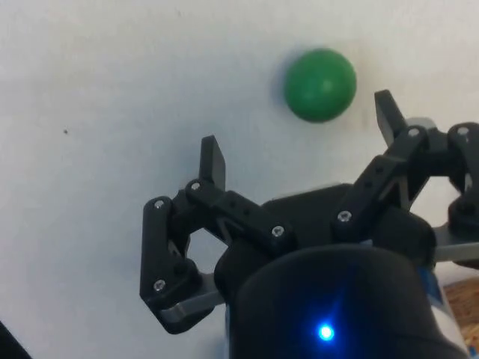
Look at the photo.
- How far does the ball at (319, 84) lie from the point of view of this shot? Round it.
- 26 cm
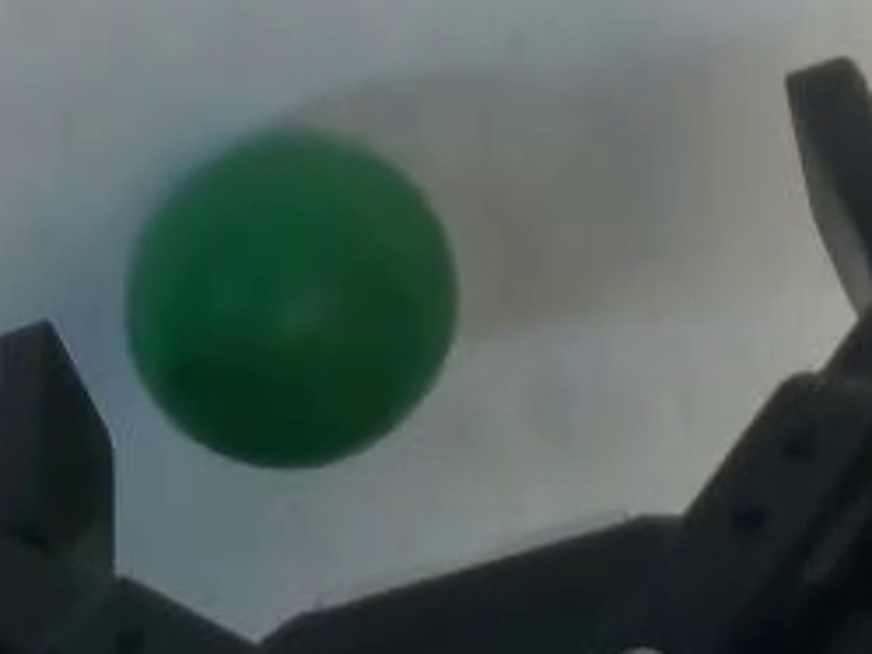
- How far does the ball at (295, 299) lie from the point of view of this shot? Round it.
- 26 cm
